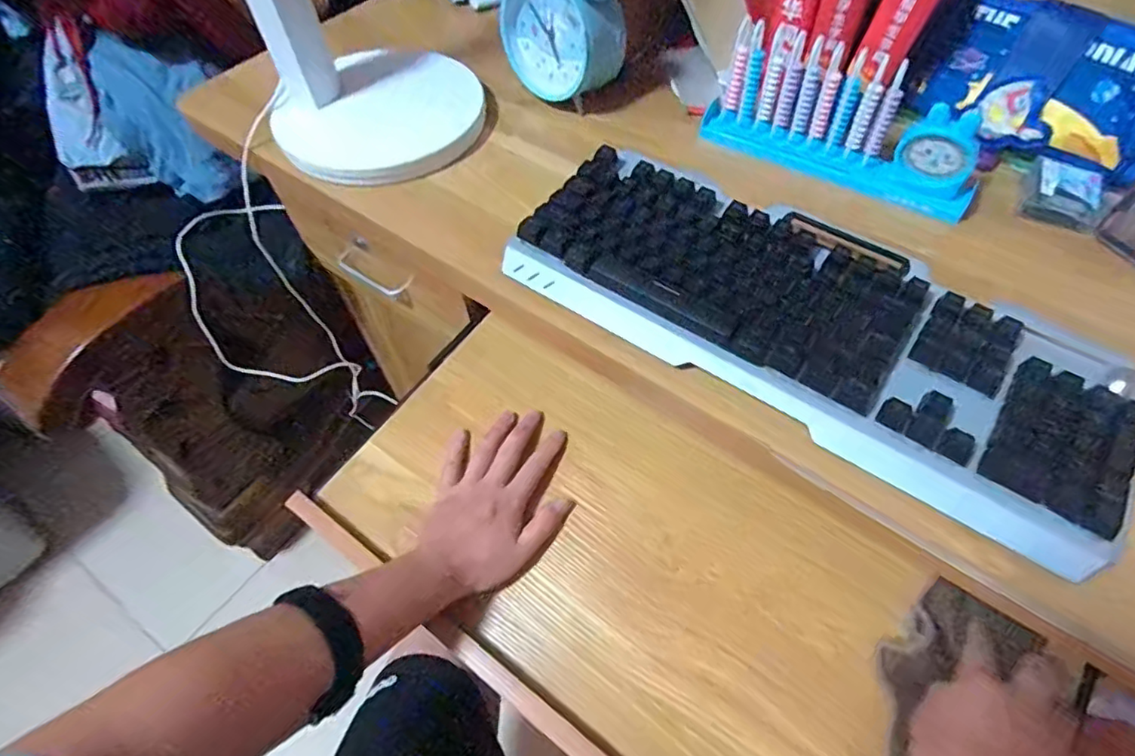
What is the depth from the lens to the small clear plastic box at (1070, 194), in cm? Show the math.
Edges: (1026, 179), (1110, 201)
True span parallel to the image plane ≈ 7.4 cm
Apparent span = sqrt((1110 - 1026)^2 + (201 - 179)^2) = 87 px
Focal length ≈ 600 px
Depth = focal length * true span / apparent span = 600 * 7.4 / 87 = 51.0 cm
